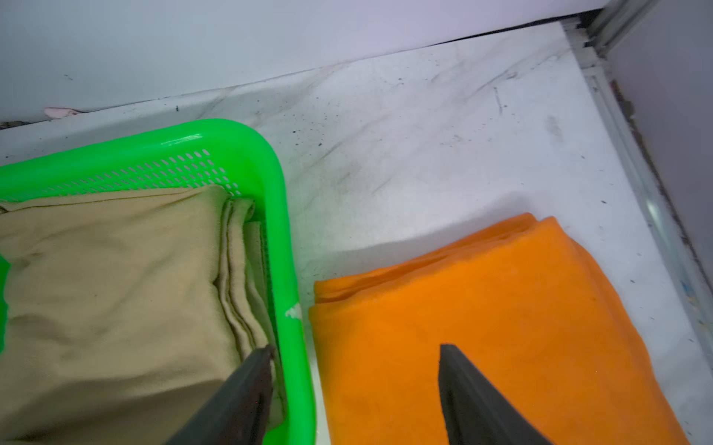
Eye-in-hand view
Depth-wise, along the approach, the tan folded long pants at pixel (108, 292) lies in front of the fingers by 11.5 centimeters.
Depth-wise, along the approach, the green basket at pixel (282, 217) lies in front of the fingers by 10.8 centimeters.
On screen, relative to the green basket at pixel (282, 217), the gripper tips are lower.
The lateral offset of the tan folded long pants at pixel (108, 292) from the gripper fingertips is 22.9 centimeters left.
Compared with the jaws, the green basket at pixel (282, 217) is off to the left.
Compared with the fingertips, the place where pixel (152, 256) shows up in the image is higher.
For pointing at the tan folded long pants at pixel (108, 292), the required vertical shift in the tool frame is down.
